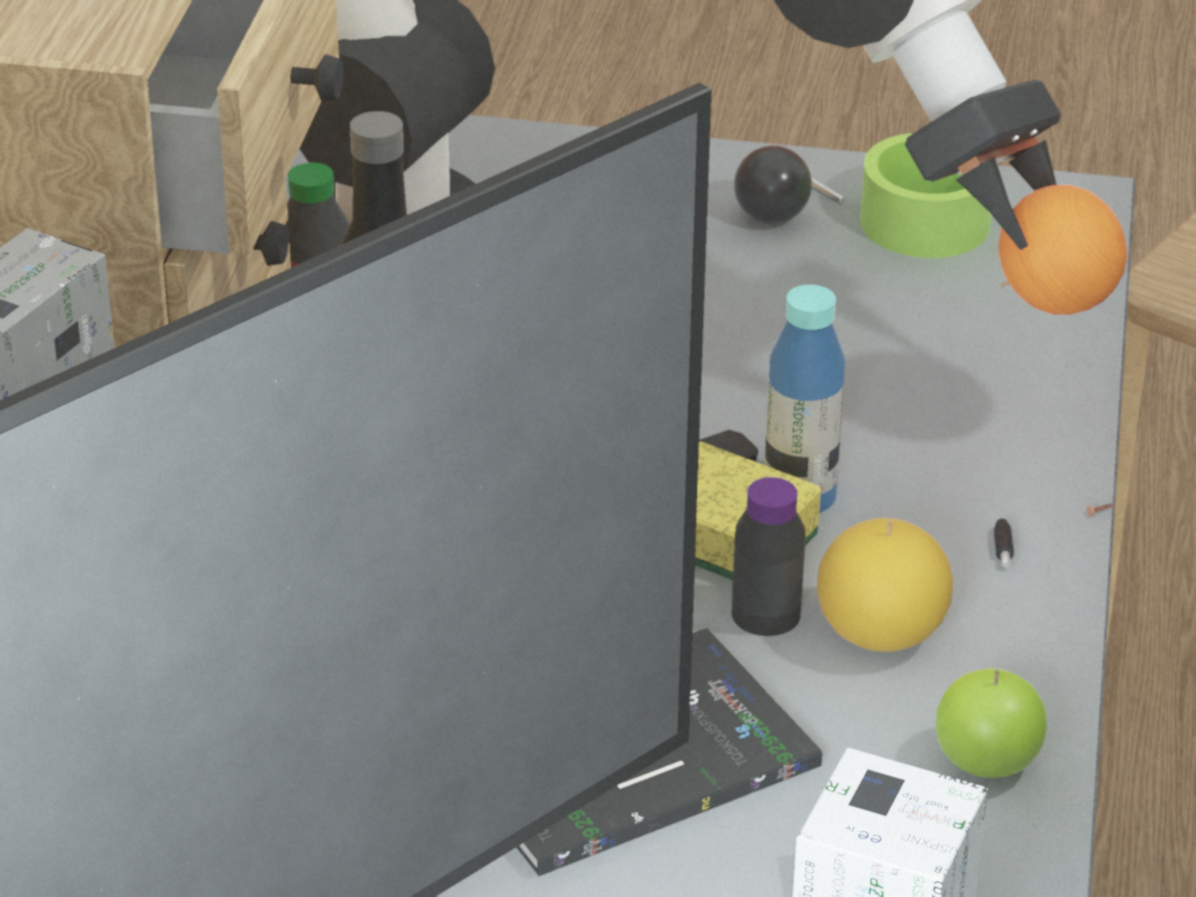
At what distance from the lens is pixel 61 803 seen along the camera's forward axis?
4.192ft

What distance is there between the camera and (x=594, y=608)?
1474 mm

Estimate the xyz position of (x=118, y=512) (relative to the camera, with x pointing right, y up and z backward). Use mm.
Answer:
(-189, -25, -1224)

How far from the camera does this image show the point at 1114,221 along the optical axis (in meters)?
1.939

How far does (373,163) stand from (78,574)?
23.54 inches

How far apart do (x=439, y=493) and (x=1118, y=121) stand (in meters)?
2.905

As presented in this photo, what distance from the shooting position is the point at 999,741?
1746 mm

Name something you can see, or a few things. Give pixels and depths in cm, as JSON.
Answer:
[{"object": "plug", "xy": [1004, 541], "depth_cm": 194.2}, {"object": "ball", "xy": [772, 184], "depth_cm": 222.4}]

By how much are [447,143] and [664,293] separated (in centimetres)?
79.9

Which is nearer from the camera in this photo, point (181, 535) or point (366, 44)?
point (181, 535)

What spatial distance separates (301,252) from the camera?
2.058 meters

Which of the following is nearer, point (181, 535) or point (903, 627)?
point (181, 535)

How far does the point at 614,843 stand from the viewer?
1.732 meters

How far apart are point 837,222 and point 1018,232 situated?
358mm

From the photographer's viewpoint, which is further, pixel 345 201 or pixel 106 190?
pixel 345 201

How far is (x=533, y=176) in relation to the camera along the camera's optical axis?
130.5 centimetres

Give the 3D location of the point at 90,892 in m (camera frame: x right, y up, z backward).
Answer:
(-0.215, -0.188, -1.315)

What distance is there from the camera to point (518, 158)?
2333mm
